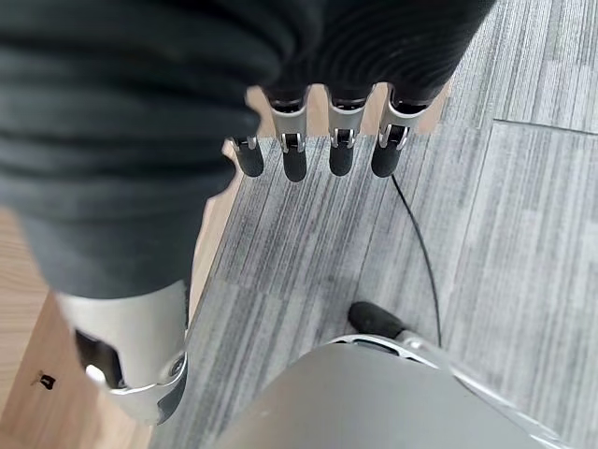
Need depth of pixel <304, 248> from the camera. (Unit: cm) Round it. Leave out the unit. 62
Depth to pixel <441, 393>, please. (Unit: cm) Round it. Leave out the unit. 13
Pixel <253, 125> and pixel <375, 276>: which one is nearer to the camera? pixel <253, 125>
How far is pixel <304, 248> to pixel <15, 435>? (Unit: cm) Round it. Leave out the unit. 70
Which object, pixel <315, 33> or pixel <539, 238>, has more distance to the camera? pixel <539, 238>
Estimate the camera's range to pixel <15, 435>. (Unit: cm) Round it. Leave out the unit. 59
